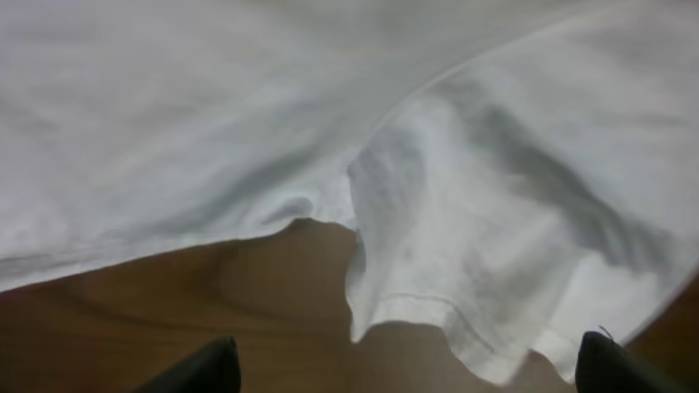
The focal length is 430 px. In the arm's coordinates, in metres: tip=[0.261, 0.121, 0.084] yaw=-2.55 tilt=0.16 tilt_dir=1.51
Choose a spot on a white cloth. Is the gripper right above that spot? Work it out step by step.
White cloth: pixel (543, 125)
Going straight down, the gripper lands at: (429, 171)
Gap right in the image ≈ 0.042 m
Gap up in the image ≈ 0.021 m
Image right, in the arm's axes = (cos(yaw), sin(yaw)) = (cos(-2.55), sin(-2.55)) = (-0.830, -0.558)
Image up, in the arm's axes = (-sin(yaw), cos(yaw)) = (0.558, -0.830)
Move = gap right * image right + gap up * image up = 0.042 * (-0.830, -0.558) + 0.021 * (0.558, -0.830) = (-0.023, -0.041) m
Target = tip + move = (0.261, 0.121) + (-0.023, -0.041) = (0.238, 0.080) m
Length of the move = sqrt((-0.023)^2 + (-0.041)^2) = 0.047 m
Lined up (within 0.02 m)? 0.047 >= 0.02, so no
